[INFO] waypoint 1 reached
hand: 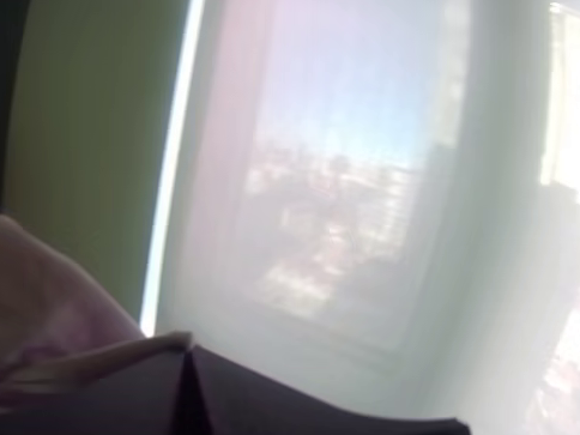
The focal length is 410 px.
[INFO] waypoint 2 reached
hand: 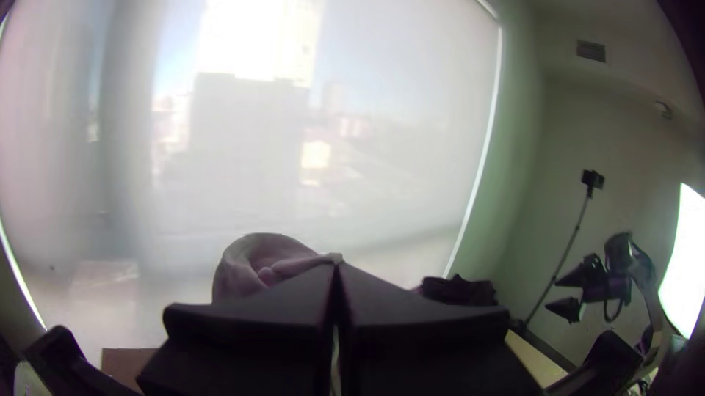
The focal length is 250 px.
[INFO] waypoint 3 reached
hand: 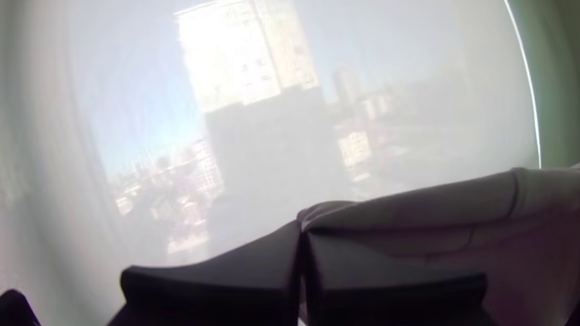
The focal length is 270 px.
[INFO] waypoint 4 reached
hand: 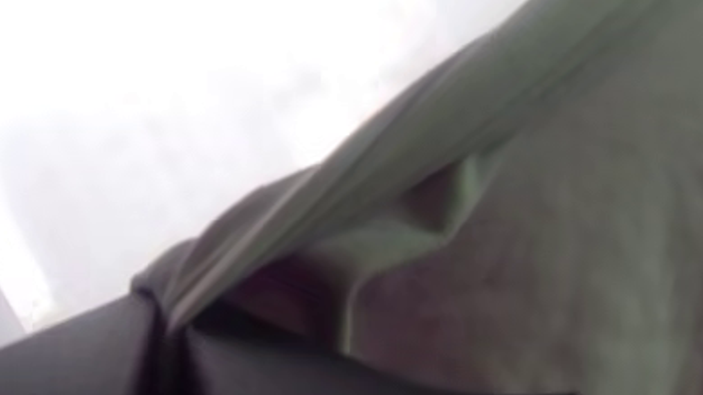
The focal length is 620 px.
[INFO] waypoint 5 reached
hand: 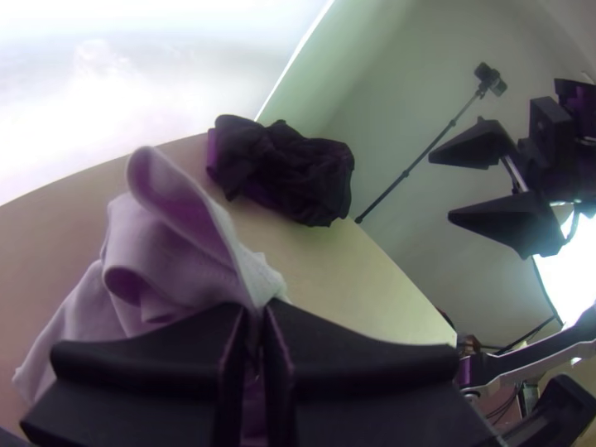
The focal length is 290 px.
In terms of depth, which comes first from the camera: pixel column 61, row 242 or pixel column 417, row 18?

Pixel column 61, row 242.

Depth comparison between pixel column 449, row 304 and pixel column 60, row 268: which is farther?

Pixel column 449, row 304.

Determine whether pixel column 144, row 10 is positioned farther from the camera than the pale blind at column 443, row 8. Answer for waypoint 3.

No.

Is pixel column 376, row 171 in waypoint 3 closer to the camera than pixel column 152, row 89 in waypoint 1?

Yes.

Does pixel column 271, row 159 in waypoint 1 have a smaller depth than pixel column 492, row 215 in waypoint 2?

Yes.

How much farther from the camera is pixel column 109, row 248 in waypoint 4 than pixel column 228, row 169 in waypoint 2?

6.9 inches.

